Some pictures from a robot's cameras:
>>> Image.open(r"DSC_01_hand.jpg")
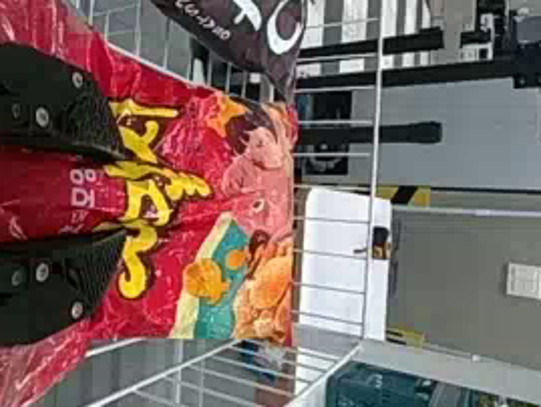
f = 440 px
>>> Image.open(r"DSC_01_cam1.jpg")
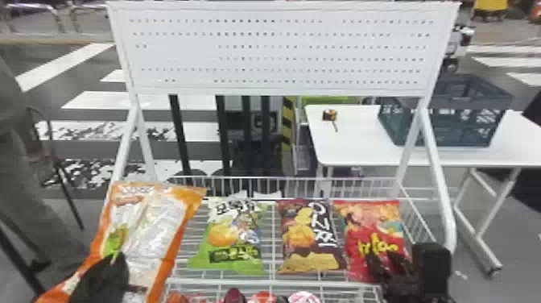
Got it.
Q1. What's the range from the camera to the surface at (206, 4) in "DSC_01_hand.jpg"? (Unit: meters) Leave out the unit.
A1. 0.22

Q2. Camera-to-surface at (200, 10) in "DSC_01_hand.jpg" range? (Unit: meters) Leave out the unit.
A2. 0.22

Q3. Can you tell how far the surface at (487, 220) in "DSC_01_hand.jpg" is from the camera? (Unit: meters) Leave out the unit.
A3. 1.83

